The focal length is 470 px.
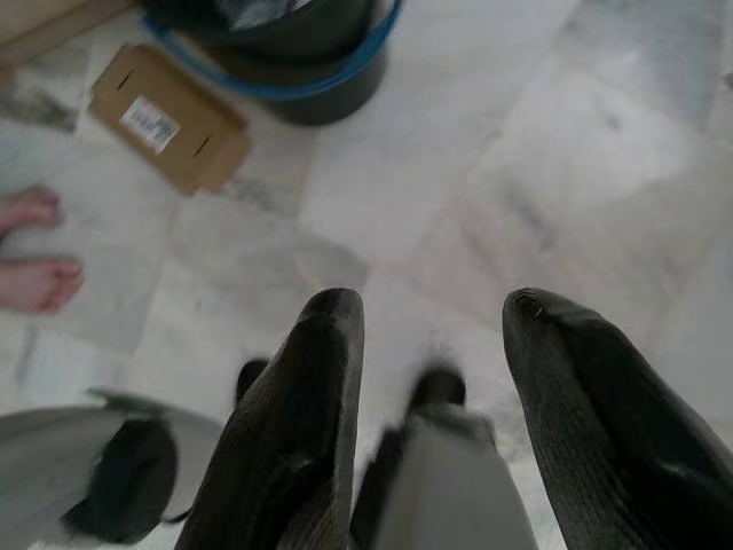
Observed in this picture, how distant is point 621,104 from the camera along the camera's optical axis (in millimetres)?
667

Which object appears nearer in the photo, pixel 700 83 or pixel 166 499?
pixel 166 499

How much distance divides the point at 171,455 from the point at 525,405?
0.340m

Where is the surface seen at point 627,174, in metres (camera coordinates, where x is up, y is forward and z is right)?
(0.137, 0.659, 0.375)

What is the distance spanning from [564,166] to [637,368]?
2.207 feet

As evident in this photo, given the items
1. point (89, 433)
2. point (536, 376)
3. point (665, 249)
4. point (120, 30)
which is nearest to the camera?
point (536, 376)

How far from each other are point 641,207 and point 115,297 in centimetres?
81.5

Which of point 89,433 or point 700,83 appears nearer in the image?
point 89,433

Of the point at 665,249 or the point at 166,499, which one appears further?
the point at 665,249

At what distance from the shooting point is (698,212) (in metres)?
0.644

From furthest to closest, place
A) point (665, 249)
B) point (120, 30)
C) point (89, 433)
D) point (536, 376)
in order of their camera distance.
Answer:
point (120, 30) → point (665, 249) → point (89, 433) → point (536, 376)

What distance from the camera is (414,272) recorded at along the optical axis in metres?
0.678

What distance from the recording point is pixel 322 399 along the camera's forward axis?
6.1cm

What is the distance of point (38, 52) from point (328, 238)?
2.017 feet

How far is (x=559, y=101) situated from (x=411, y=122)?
0.218m

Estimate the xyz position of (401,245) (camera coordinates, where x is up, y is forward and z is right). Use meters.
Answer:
(0.036, 0.683, 0.052)

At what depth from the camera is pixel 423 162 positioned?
0.688 m

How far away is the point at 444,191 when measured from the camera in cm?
68.1

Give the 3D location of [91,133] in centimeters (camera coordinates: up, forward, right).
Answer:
(23.0, 77.3, -46.3)

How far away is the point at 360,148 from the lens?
2.300 ft

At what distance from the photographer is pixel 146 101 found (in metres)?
0.744

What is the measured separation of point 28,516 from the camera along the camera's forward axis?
0.258m

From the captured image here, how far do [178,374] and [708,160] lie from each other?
0.843 metres
